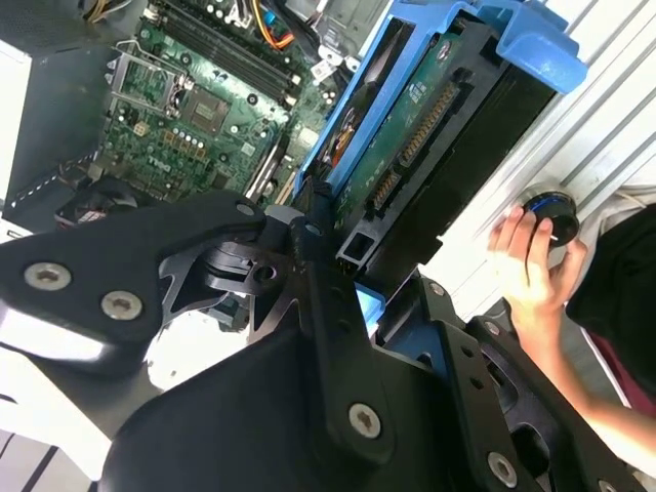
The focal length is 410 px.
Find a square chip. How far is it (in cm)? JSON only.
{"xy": [206, 112], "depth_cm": 43.0}
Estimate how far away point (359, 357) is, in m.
0.07
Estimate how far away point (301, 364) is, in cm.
7.5
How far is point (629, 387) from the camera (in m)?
0.78
